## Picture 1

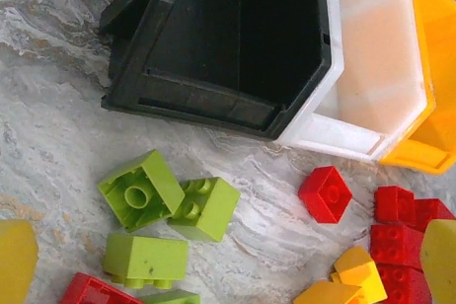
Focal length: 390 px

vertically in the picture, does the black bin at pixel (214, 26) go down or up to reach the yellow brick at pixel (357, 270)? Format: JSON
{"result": "down"}
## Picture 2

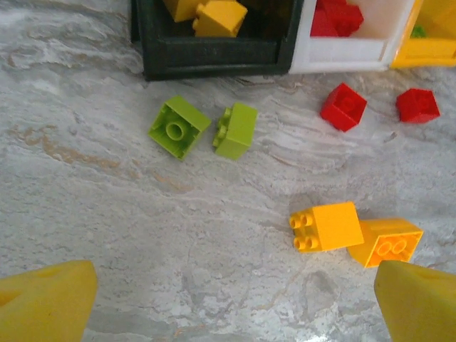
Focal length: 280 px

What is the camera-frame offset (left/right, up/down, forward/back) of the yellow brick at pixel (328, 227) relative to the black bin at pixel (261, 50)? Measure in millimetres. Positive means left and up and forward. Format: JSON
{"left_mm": -46, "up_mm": -135, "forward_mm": -19}
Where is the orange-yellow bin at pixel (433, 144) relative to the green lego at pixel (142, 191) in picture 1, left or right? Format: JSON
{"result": "right"}
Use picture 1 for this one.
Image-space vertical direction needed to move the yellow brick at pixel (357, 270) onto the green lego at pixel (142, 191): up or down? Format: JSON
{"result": "up"}
